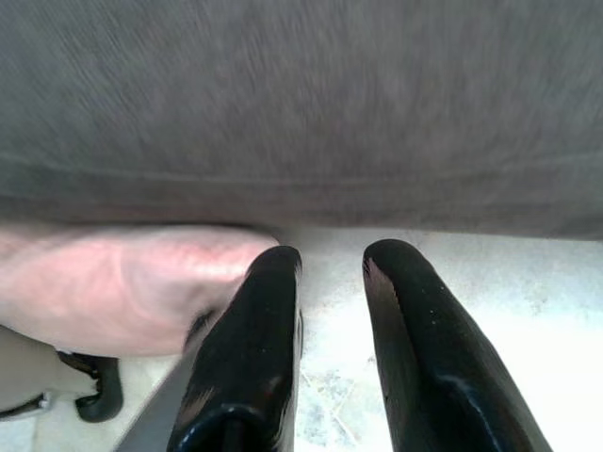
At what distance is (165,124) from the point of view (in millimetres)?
204

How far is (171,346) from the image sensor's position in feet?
1.257

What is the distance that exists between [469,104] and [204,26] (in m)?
0.140

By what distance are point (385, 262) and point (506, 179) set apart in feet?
0.643

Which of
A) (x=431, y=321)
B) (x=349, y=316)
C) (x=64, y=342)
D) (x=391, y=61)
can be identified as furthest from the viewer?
(x=349, y=316)

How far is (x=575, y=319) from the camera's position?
0.573 m

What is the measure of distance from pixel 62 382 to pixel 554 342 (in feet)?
2.309

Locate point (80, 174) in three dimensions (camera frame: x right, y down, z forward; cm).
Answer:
(-13.7, -2.9, 23.4)

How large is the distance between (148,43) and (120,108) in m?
0.037

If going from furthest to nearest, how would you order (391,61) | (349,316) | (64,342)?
1. (349,316)
2. (64,342)
3. (391,61)

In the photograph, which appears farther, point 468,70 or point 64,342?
point 64,342

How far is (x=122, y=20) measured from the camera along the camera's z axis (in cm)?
18.3

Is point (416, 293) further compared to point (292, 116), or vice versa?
point (292, 116)

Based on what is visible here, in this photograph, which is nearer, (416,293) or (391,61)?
(416,293)

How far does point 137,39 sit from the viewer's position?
18.5 centimetres

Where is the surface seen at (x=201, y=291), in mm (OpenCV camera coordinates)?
(-81, 56, 306)

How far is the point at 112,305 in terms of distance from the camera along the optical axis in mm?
338

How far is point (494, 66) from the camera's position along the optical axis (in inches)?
7.49

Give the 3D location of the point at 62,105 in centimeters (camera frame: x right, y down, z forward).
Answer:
(-12.6, -6.1, 19.9)

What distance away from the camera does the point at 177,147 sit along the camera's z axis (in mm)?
215

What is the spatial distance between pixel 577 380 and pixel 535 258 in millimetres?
188

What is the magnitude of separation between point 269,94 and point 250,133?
0.025m

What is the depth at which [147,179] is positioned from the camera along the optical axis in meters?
0.239
